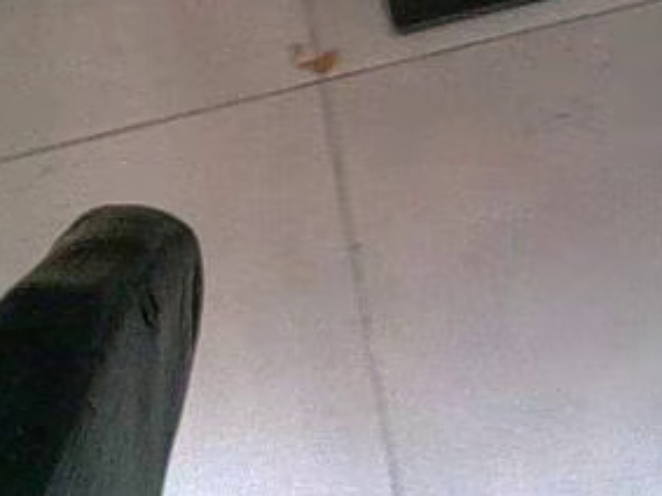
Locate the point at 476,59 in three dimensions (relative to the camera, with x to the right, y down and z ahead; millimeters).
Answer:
(84, -109, 542)

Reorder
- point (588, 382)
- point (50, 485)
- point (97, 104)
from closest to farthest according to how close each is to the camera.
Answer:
point (50, 485)
point (588, 382)
point (97, 104)

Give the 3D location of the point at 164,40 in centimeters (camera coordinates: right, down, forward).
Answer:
(-10.2, -12.9, 59.2)

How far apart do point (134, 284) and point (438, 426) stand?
0.459m

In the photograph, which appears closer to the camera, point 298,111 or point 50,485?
point 50,485

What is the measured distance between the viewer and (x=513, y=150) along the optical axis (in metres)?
0.532

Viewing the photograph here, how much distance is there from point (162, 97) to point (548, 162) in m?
0.237

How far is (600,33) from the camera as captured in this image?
52.6cm

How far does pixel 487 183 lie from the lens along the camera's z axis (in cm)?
53.4

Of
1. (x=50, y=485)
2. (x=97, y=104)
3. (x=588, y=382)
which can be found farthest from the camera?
(x=97, y=104)

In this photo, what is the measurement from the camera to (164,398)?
9.2 centimetres

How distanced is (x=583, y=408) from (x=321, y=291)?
159 millimetres

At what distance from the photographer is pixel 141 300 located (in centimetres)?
8.3

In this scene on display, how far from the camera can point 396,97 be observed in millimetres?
551

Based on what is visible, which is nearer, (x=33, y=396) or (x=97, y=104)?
(x=33, y=396)

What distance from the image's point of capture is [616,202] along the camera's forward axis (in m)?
0.516

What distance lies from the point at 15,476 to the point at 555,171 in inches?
19.29

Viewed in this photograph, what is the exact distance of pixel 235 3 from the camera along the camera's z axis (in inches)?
22.94

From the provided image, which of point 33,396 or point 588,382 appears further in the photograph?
point 588,382

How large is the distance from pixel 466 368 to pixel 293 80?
197mm

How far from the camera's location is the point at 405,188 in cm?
54.5

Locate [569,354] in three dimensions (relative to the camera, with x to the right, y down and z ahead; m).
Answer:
(0.130, 0.057, 0.513)
